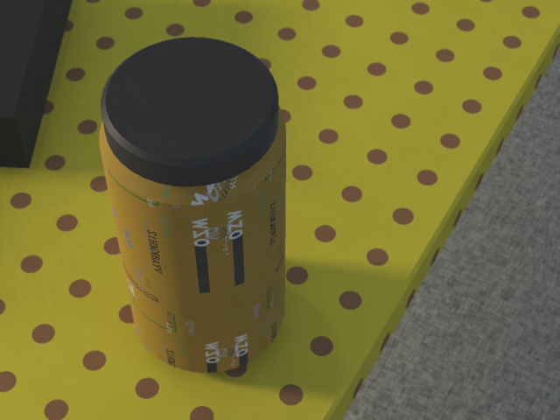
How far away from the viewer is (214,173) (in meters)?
0.386

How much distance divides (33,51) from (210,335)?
7.69 inches

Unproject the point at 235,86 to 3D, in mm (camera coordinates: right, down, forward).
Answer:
(-16, -45, 402)

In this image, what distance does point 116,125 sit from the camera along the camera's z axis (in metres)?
0.390

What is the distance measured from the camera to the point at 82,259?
21.02 inches

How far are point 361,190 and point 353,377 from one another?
0.352ft

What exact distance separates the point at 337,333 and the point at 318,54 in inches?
7.22

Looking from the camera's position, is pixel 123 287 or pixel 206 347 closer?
pixel 206 347

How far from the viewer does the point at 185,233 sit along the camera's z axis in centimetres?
40.7

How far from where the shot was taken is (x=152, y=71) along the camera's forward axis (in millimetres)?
406

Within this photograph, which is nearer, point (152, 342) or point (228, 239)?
point (228, 239)

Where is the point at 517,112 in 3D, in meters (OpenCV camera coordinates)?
(0.133, -0.055, 0.615)

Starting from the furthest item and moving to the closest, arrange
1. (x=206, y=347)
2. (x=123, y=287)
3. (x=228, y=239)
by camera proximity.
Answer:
(x=123, y=287) > (x=206, y=347) > (x=228, y=239)

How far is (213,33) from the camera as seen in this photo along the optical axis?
631mm

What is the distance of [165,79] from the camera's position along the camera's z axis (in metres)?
0.404

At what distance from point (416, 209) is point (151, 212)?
0.625 ft

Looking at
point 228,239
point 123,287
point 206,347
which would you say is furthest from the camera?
point 123,287

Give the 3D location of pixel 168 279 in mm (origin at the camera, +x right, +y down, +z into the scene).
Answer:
(-44, 27, 434)

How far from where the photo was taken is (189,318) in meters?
0.453

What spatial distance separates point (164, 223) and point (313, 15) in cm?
27.2

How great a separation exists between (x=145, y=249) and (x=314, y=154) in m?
0.172

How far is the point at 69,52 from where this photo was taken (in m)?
0.621
